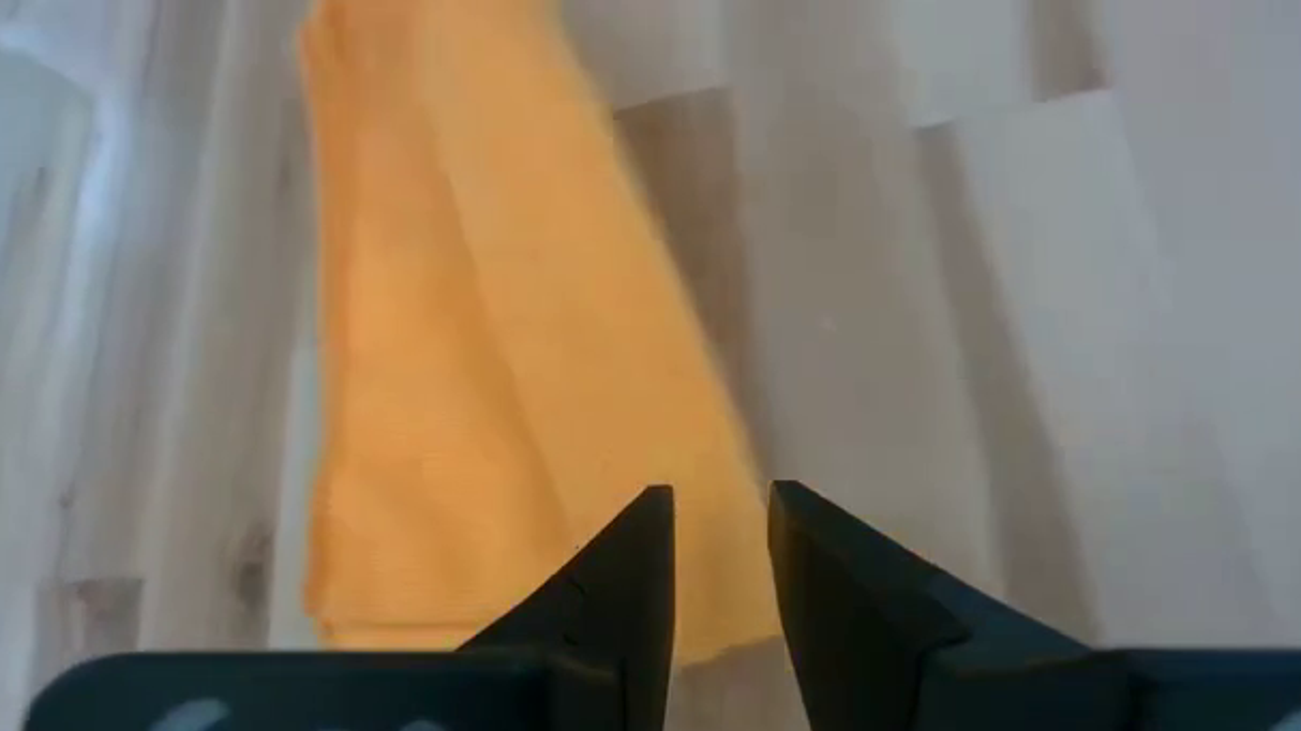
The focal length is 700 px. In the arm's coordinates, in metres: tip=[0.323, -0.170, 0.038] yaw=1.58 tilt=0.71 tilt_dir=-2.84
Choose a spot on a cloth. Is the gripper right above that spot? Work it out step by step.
Cloth: at (476, 367)
Spot straight below the gripper: (749, 544)
Error right in the picture ≈ -0.066 m
Error up in the picture ≈ 0.045 m
Picture right, in the arm's axes = (cos(yaw), sin(yaw)) = (cos(1.58), sin(1.58)) = (-0.009, 1.000)
Picture up, in the arm's axes = (-sin(yaw), cos(yaw)) = (-1.000, -0.009)
Move = error right · picture right + error up · picture up = -0.066 · (-0.009, 1.000) + 0.045 · (-1.000, -0.009) = (-0.044, -0.066) m
New position = tip + move = (0.323, -0.170) + (-0.044, -0.066) = (0.279, -0.236) m
Length of the move = √((-0.044)² + (-0.066)²) = 0.079 m
Lined up (within 0.02 m)? 0.079 ≥ 0.02, so no
